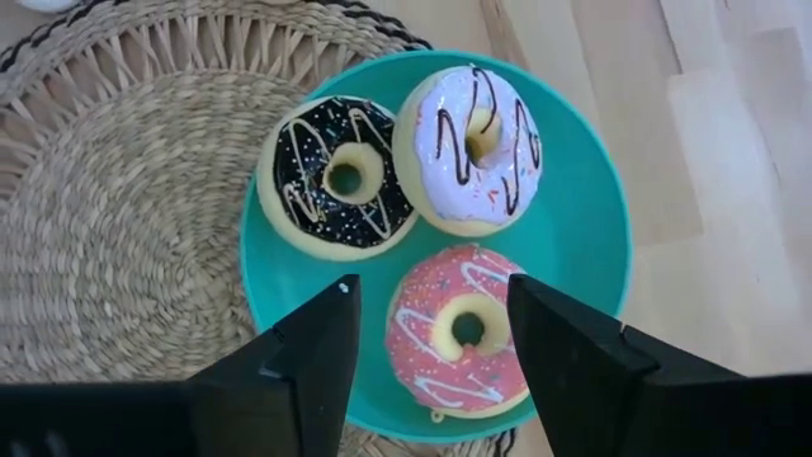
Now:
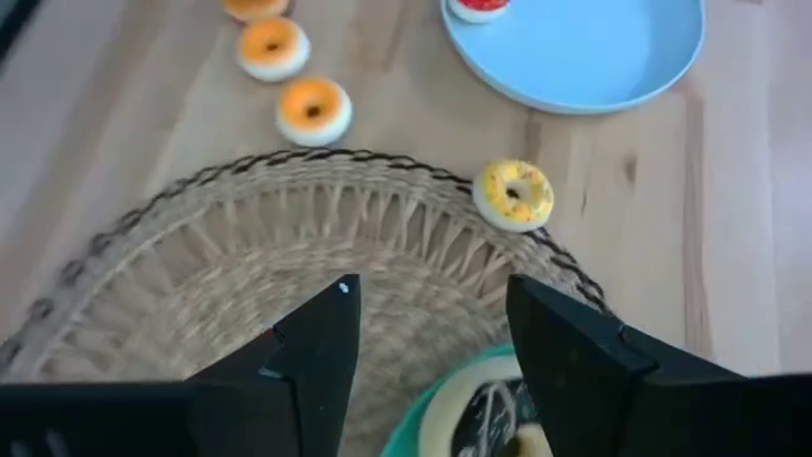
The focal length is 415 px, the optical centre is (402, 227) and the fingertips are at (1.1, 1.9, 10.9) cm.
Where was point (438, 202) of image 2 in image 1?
[215, 8]
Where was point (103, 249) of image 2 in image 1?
out of view
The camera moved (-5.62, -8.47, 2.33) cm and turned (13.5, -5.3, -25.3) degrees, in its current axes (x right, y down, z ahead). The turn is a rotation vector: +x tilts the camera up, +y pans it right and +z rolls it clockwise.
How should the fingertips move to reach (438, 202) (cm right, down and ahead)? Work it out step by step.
Same point in image 1: (215, 8)
Lens distortion: small
Corrected for the turn = (215, 8) rotated by (-13.5, 5.3, 25.3) degrees = (351, 80)
Parallax in y = 80 − 202 = -122 px
Pixels from centre = 80 − 227 = -147 px
Depth = (focal length × move down − pixels from centre × move ahead) / parallax = (415 × (-8.47) − (-147) × 2.33) / (-122) = (-3515.05 − (-342.51)) / (-122) = -3172.54 / (-122) = 26.0 cm
Right of the camera = (x − centre x) × depth / focal length = (438 − 402) × 26.0 / 415 = 2.3 cm
Down from the camera = (y − centre y) × depth / focal length = (202 − 227) × 26.0 / 415 = -1.6 cm
From the fingertips = (right, down, depth) − fingertips = (2.3, -1.6, 26.0) − (1.1, 1.9, 10.9) = (1.2, -3.5, 15.1) cm
Between the fingers? no
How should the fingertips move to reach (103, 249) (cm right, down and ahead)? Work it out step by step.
Same point in image 1: out of view, so can't triangulate
Depth by eye ≈ 24.8 cm
Right of the camera ≈ -18.1 cm
Down from the camera ≈ 1.3 cm
From the fingertips = (right, down, depth) − fingertips = (-18.1, 1.3, 24.8) − (1.1, 1.9, 10.9) = (-19.2, -0.6, 13.9) cm
Between the fingers? no
